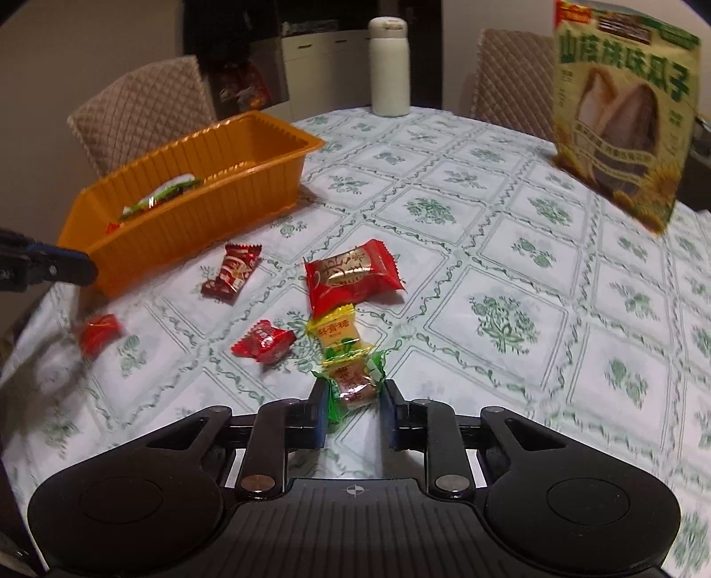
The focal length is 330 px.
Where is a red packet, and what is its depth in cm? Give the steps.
Location: (359, 274)
Endpoints: (308, 290), (394, 261)
Size in the image = √((394 − 308)² + (290 − 261)²) = 91 px
True size ≈ 6.1 cm
Distance from the camera = focal length × true size / size in the image = 330 × 6.1 / 91 = 22.1 cm
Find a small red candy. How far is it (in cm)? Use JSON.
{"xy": [265, 342], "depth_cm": 18.3}
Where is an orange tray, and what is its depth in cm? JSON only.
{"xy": [248, 157], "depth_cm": 39.9}
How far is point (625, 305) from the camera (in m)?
0.201
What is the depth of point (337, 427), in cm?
16.5
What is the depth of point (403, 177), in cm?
34.2
